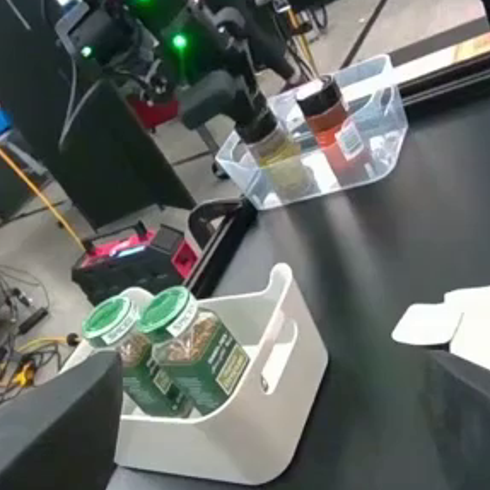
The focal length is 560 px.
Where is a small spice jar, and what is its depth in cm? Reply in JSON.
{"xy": [318, 98], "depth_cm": 55.7}
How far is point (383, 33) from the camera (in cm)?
344.2
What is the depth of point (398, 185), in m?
0.552
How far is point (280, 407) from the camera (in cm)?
35.4
